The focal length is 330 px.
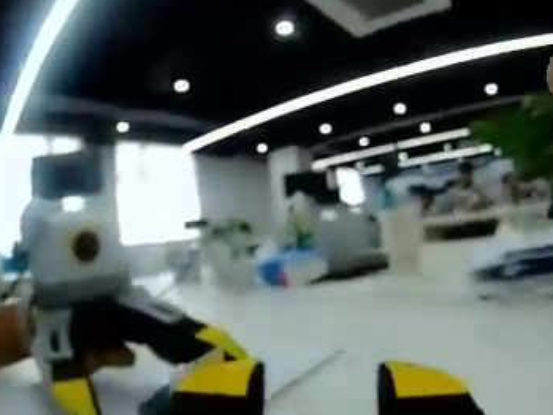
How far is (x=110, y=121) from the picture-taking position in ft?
13.77

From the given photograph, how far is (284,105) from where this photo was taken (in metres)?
4.51

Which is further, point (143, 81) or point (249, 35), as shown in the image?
point (143, 81)

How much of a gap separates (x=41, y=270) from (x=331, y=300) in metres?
0.42

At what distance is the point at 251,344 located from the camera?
13.79 inches

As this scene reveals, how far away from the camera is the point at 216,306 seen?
0.57 metres

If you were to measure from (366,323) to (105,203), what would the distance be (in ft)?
15.74

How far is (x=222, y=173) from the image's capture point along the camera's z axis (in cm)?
576.3

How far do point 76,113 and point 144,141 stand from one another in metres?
1.51

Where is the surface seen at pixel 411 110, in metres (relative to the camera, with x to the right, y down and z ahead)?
(2.157, -1.602, 4.996)

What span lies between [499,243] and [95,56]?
373.3cm

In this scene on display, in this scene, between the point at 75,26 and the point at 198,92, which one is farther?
the point at 198,92

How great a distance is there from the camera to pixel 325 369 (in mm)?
255

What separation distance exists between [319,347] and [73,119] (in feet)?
16.42

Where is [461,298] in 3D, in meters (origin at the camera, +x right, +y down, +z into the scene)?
(0.234, 0.118, 0.372)

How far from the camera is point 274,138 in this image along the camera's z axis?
573.0 cm

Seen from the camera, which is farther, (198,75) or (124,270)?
(198,75)

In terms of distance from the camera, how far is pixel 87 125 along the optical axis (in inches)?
170.16

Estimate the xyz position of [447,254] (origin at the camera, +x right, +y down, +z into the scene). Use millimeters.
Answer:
(417, 116, 745)

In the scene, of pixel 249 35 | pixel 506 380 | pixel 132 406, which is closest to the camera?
pixel 506 380

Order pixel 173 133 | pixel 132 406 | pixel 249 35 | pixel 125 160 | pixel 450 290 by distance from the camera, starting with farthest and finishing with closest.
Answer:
pixel 173 133 → pixel 125 160 → pixel 249 35 → pixel 450 290 → pixel 132 406

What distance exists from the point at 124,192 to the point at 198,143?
1.55m

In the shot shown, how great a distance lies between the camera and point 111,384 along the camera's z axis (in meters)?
0.25
